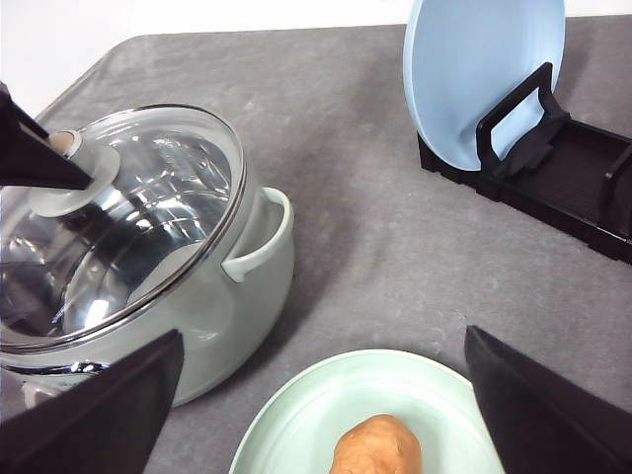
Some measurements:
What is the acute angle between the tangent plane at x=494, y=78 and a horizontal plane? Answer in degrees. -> 62 deg
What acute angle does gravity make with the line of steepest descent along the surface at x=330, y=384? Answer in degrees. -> 51 deg
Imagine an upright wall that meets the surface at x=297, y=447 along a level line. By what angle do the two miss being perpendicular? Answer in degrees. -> 7 deg
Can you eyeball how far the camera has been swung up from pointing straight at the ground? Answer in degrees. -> 42 deg
